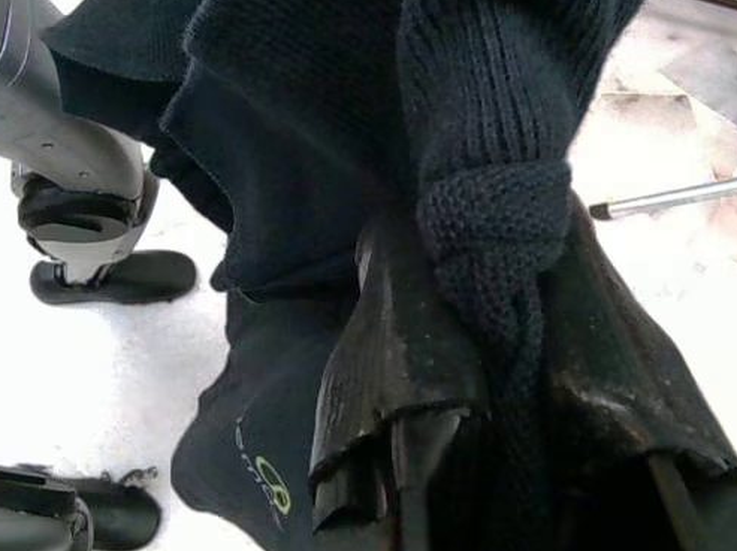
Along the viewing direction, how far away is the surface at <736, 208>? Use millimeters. 999 mm.
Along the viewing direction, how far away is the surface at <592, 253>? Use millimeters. 63 mm.
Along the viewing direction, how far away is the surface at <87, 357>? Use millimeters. 761 mm.
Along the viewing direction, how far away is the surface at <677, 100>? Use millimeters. 1053 mm.
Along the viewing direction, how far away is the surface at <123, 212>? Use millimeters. 447 mm.
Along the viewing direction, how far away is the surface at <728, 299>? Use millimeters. 938 mm.
